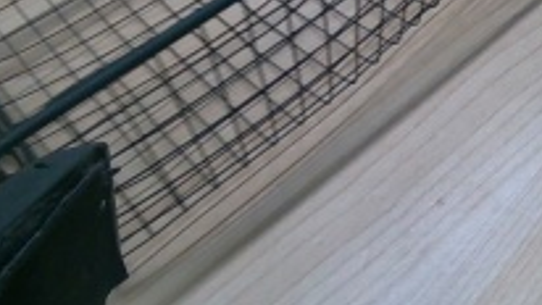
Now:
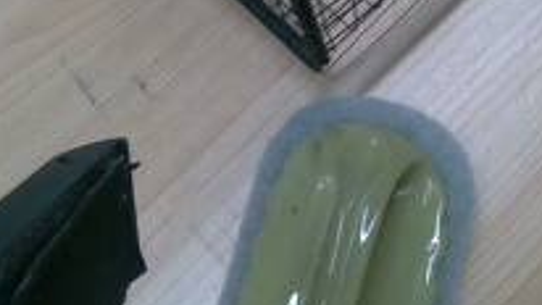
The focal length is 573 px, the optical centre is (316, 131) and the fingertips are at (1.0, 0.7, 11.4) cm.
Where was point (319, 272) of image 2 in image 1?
out of view
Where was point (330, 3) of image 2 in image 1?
[137, 202]
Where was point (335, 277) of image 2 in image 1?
out of view
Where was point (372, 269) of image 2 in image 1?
out of view
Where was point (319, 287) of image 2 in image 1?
out of view
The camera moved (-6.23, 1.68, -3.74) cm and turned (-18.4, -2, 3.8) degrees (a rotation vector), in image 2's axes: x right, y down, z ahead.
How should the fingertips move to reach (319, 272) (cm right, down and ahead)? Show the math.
Same point in image 1: out of view, so can't triangulate
Depth ~ 18.8 cm
Right of the camera = (x - centre x) * depth / focal length = (319 - 316) * 18.8 / 573 = 0.1 cm
Down from the camera = (y - centre y) * depth / focal length = (272 - 131) * 18.8 / 573 = 4.6 cm
From the fingertips = (right, down, depth) - fingertips = (0.1, 4.6, 18.8) - (1.0, 0.7, 11.4) = (-0.9, 3.9, 7.4) cm
Between the fingers? no
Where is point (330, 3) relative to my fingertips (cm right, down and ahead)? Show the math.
Same point in image 1: (137, 202)
Lens distortion: small
Corrected for the turn = (137, 202) rotated by (18.4, 2, -3.8) degrees = (156, 28)
Parallax in x = 156 - 330 = -174 px
Pixels from centre = 156 - 316 = -160 px
Depth = (focal length * move right - pixels from centre * move ahead) / parallax = (573 * (-6.23) - (-160) * (-3.74)) / (-174) = (-3569.79 - 598.4) / (-174) = -4168.19 / (-174) = 24.0 cm
Right of the camera = (x - centre x) * depth / focal length = (330 - 316) * 24.0 / 573 = 0.6 cm
Down from the camera = (y - centre y) * depth / focal length = (3 - 131) * 24.0 / 573 = -5.4 cm
From the fingertips = (right, down, depth) - fingertips = (0.6, -5.4, 24.0) - (1.0, 0.7, 11.4) = (-0.4, -6.1, 12.6) cm
Between the fingers? no
